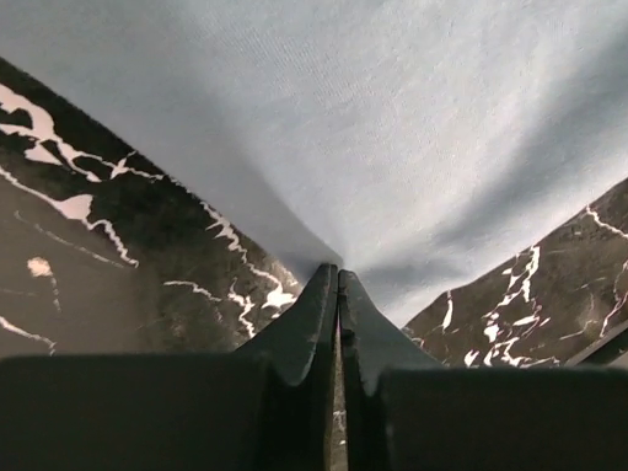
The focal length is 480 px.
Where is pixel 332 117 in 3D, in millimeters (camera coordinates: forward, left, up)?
(116, -5, 29)

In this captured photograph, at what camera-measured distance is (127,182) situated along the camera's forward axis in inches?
4.79

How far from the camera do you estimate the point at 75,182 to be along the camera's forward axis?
4.62 inches

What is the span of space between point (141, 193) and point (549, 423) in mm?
113

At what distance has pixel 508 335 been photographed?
23.9 centimetres

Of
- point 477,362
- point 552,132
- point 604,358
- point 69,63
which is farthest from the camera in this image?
point 604,358

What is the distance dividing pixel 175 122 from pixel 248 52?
22 millimetres

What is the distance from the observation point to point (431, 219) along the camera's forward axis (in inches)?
5.87

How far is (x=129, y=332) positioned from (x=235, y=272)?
1.48 inches

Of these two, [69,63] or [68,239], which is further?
[68,239]

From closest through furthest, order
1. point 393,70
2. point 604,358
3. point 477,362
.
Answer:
point 393,70, point 477,362, point 604,358

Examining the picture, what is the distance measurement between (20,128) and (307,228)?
7.1 centimetres

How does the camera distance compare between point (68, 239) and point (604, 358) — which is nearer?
point (68, 239)

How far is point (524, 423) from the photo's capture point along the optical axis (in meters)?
0.031

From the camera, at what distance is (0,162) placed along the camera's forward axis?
0.358 ft

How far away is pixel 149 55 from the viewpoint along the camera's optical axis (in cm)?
9.4

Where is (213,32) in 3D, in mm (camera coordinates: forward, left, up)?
(95, 20, 41)

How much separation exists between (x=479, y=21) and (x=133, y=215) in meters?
0.101

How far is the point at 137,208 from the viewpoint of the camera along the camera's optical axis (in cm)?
12.7

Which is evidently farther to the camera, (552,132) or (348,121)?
(552,132)

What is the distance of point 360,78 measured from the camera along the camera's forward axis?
112mm

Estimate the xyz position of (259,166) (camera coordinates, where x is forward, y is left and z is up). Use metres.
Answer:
(0.117, 0.013, 0.017)

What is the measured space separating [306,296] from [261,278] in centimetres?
4.3
